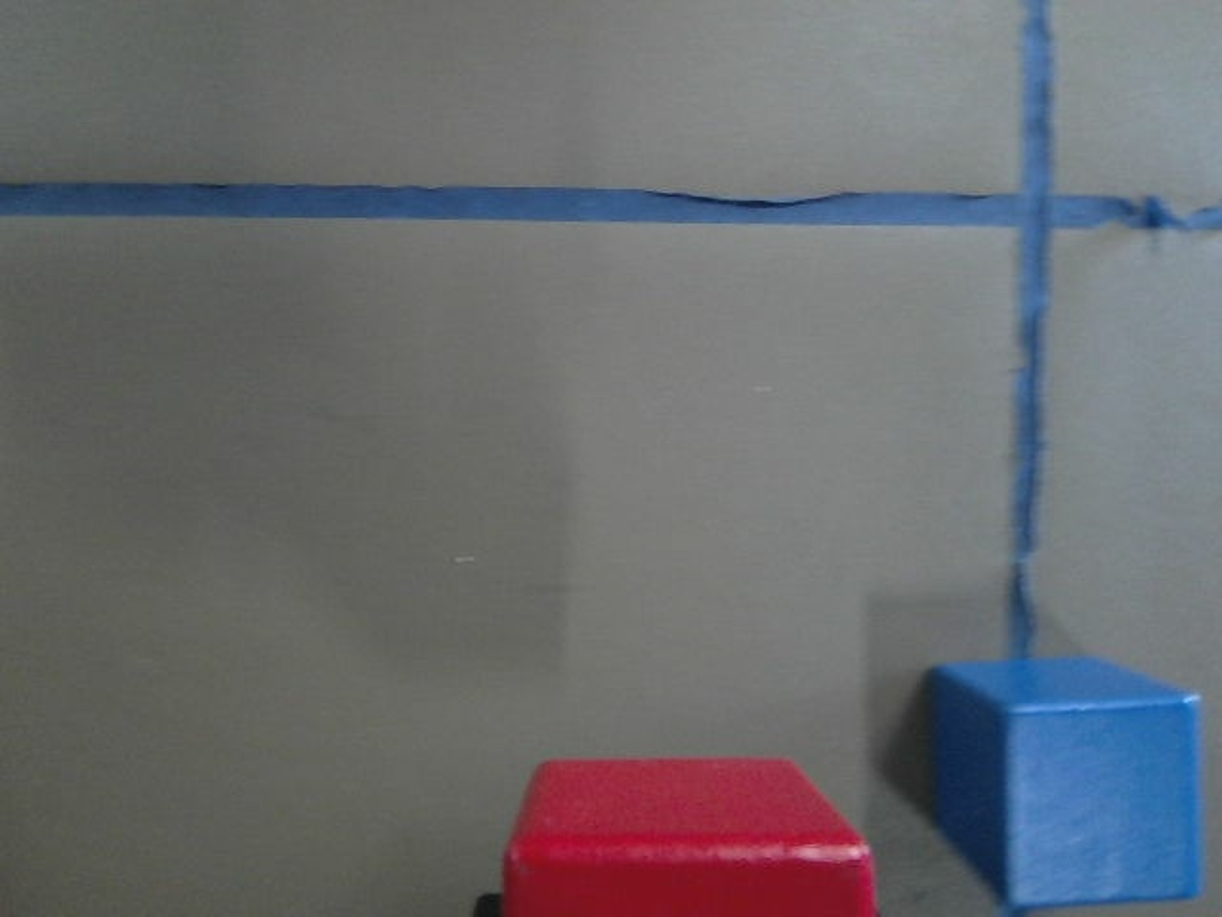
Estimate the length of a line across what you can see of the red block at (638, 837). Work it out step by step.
True size: about 5.2 cm
Edge pixels: (510, 837), (863, 837)
Apparent size = 863 - 510 = 353 px
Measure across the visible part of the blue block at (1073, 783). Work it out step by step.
True size: about 6.7 cm
Edge pixels: (935, 787), (1200, 780)
Apparent size = sqrt((1200 - 935)^2 + (787 - 780)^2) = 265 px
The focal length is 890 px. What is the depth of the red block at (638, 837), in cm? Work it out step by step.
Depth = focal length * true size / apparent size = 890 * 5.2 / 353 = 13.1 cm
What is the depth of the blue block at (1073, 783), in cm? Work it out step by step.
Depth = focal length * true size / apparent size = 890 * 6.7 / 265 = 22.5 cm
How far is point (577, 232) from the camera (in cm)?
26.2
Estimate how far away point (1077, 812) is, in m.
0.211
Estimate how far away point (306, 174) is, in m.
0.261
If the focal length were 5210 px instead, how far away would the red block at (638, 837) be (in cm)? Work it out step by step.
Depth = focal length * true size / apparent size = 5210 * 5.2 / 353 = 76.7 cm
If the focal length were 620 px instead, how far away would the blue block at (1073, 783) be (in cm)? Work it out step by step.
Depth = focal length * true size / apparent size = 620 * 6.7 / 265 = 15.7 cm
